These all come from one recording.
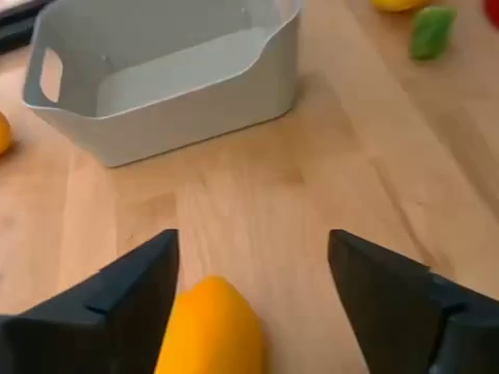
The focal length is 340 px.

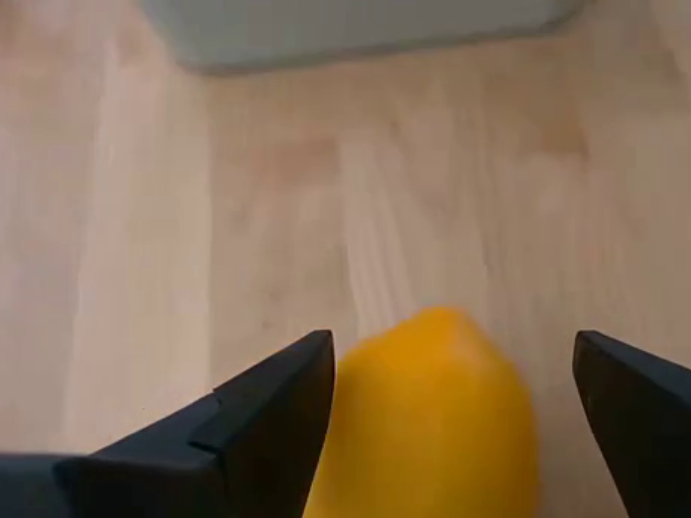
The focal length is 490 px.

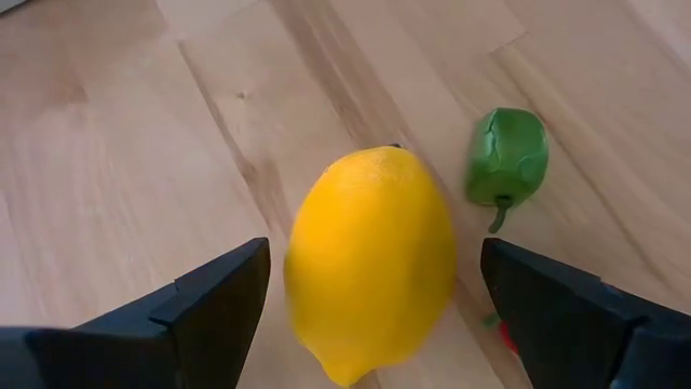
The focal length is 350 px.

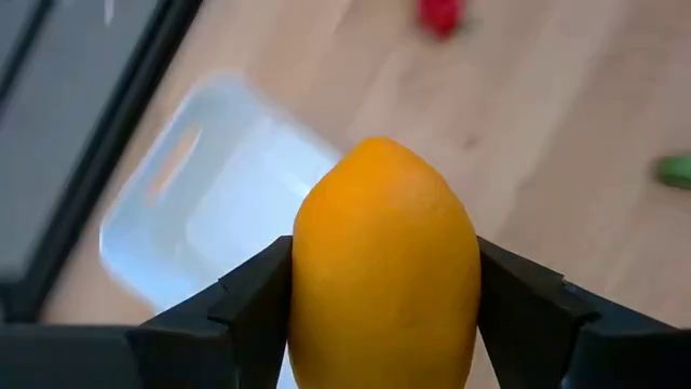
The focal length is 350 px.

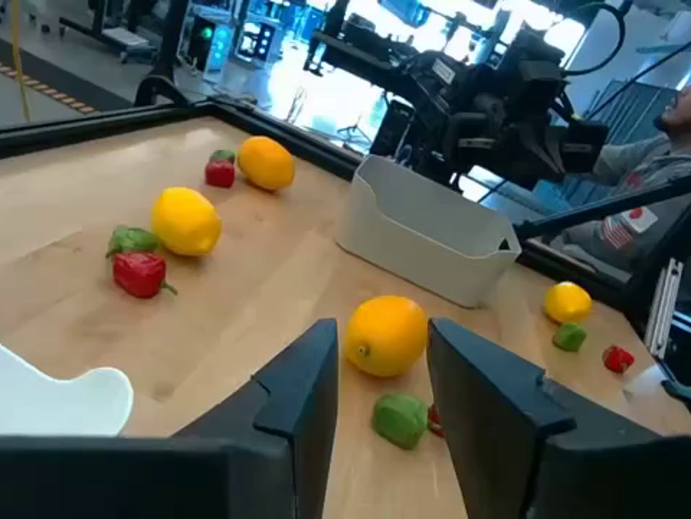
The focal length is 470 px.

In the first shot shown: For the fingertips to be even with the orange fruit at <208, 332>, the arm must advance 21 mm.
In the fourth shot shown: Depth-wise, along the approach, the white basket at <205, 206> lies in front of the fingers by 160 mm.
